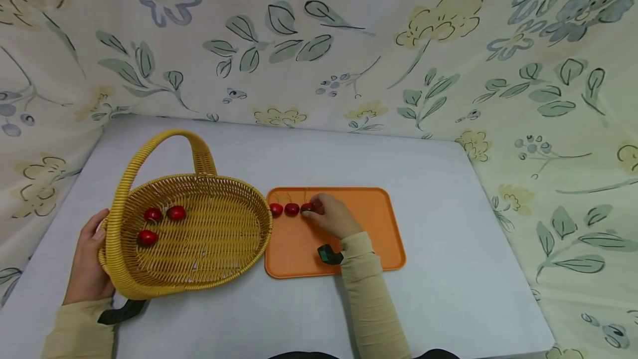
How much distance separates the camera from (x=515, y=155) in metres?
0.59

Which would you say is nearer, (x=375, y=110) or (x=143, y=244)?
(x=143, y=244)

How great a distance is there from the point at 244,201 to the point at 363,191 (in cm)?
28.6

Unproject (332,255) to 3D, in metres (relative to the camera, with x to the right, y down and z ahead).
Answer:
(0.025, 0.158, 0.435)

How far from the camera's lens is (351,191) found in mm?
578

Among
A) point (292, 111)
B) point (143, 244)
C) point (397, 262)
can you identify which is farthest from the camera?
point (292, 111)

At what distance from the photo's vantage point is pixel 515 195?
570 mm

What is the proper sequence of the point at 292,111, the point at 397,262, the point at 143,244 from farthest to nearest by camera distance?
the point at 292,111 > the point at 397,262 > the point at 143,244

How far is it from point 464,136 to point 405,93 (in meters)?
0.34

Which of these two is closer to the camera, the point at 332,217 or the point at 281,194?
the point at 332,217

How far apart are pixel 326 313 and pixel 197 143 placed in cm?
41.0

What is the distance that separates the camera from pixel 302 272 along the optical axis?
0.47 meters

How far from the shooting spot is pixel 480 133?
69.7 cm

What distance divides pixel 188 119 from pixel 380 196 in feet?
1.82

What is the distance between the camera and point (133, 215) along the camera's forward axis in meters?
0.43

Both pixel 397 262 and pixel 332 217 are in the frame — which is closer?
pixel 332 217

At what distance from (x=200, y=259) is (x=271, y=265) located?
134mm

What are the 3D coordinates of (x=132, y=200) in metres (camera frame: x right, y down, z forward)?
(-0.342, 0.043, 0.426)

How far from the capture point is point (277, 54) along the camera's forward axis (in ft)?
1.36

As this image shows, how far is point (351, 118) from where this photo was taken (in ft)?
2.08

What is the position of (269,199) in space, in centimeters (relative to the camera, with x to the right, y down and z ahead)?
(-11.3, 5.0, 53.1)

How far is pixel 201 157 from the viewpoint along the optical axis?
0.41 metres

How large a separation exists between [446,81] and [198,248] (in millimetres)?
658
